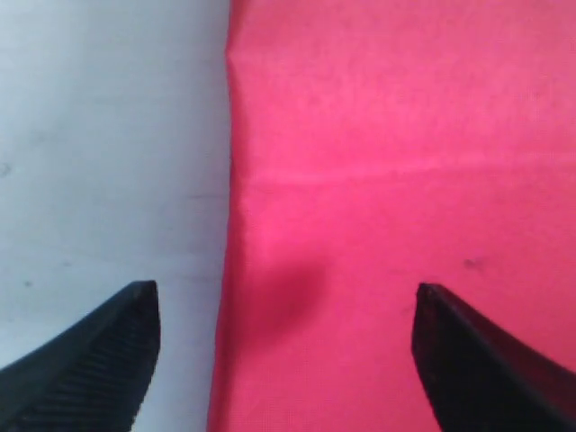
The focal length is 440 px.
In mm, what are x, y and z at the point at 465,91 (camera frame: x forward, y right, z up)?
(131, 53, 31)

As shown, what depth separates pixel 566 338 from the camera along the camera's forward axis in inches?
7.61

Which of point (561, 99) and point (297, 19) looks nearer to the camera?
point (297, 19)

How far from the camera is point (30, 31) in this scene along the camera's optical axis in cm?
10.0

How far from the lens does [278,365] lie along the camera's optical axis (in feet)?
0.509

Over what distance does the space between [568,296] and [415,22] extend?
0.134 meters

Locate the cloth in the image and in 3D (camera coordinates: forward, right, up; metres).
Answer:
[405,180], at (0.138, 0.037, 0.005)

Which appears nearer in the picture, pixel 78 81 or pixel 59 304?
pixel 78 81

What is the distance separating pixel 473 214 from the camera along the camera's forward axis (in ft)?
0.496

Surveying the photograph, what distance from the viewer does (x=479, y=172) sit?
14.5 cm

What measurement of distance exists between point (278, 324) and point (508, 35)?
0.369 ft

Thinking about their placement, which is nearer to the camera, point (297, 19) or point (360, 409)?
point (297, 19)

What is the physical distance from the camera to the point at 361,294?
15.2cm

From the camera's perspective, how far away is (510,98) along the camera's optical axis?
0.137 meters

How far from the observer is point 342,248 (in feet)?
0.468

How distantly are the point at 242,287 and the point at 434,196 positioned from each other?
0.223 ft

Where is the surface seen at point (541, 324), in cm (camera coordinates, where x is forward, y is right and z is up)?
(18.5, 10.5, -5.3)

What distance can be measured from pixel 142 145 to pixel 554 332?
182 millimetres
